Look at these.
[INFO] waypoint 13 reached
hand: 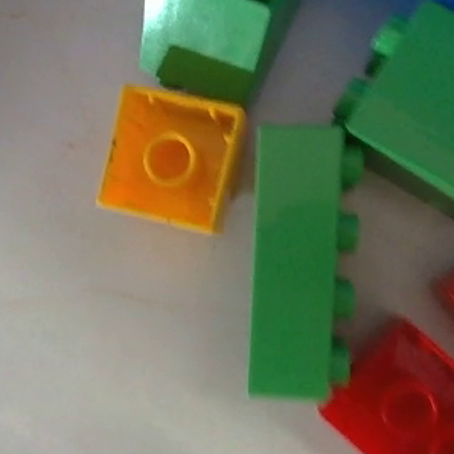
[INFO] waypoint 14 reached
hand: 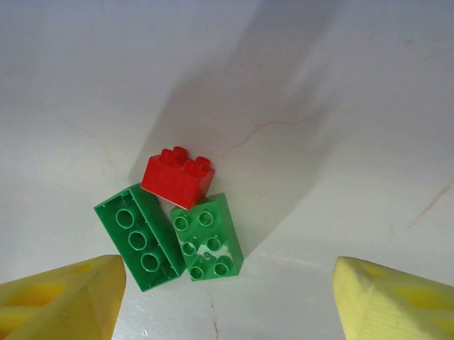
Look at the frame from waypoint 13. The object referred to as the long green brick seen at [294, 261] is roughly 6.3 centimetres long.
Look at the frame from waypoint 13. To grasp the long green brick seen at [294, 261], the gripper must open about 1.9 centimetres.
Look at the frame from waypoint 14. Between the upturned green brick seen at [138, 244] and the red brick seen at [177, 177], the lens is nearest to the red brick.
